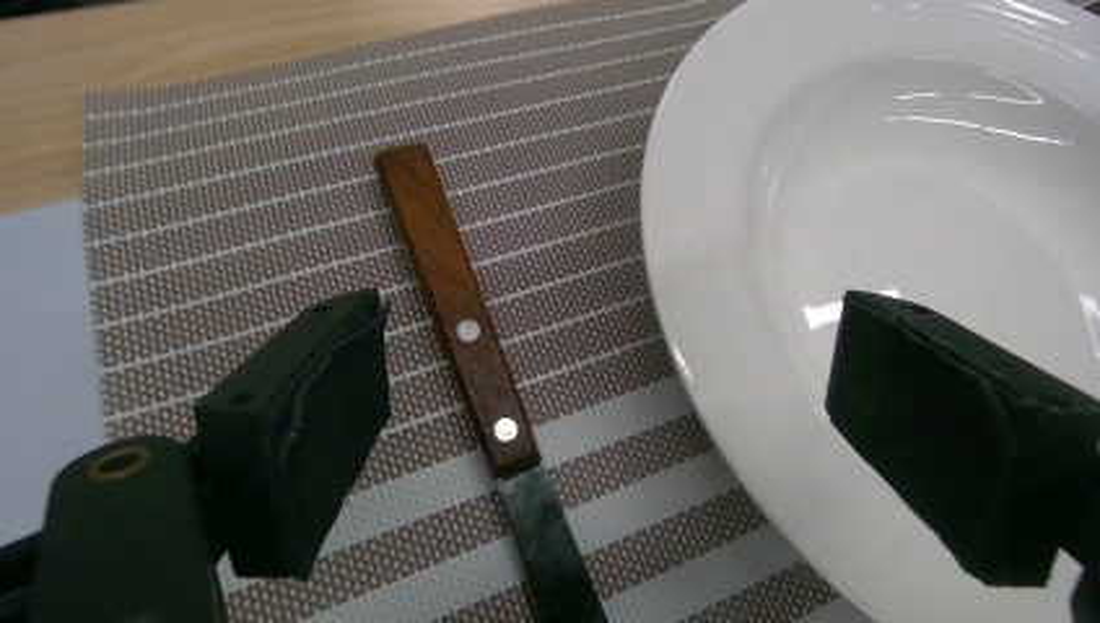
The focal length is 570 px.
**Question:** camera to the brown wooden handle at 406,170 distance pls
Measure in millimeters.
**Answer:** 163 millimeters

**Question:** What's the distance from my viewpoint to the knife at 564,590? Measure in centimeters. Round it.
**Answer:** 13 centimeters

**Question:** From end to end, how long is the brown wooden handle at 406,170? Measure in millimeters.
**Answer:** 98 millimeters

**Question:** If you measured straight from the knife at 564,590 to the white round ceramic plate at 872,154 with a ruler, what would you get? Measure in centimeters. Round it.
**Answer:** 17 centimeters

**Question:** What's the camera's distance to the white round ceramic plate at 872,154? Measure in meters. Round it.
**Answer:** 0.19 meters

